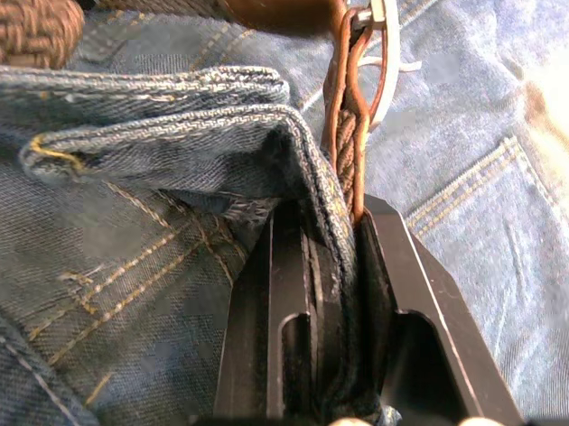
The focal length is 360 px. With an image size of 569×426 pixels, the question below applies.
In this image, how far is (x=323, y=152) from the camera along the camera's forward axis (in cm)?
7.5

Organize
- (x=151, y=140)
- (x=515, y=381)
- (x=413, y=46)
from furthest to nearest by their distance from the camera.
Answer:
(x=413, y=46) → (x=515, y=381) → (x=151, y=140)

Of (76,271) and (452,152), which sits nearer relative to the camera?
(76,271)

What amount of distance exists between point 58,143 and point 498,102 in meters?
0.211

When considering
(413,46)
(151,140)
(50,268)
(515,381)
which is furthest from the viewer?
(413,46)

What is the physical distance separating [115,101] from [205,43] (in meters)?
0.086

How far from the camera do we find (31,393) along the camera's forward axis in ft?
0.267

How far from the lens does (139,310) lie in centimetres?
9.5

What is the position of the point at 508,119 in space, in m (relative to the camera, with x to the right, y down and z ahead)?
(0.123, -0.051, 0.193)

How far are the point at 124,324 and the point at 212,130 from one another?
5.9 cm

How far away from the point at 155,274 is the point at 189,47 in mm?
85

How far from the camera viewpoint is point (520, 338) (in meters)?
0.152

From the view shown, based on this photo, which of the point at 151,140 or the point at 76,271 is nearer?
the point at 151,140

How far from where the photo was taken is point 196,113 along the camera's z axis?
6.5 cm

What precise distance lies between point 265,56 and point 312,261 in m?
0.105

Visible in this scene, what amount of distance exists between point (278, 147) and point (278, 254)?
2.4 cm

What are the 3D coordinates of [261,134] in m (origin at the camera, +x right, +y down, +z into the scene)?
(-0.005, -0.016, 0.072)

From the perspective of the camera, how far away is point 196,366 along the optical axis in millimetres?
94

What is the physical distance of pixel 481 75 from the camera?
191 millimetres

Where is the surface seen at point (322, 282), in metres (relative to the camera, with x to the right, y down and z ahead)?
(0.007, 0.012, 0.064)

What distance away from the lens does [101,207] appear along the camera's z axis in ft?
0.325

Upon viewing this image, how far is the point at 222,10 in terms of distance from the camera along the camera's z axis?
101mm

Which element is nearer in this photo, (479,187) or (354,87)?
(354,87)
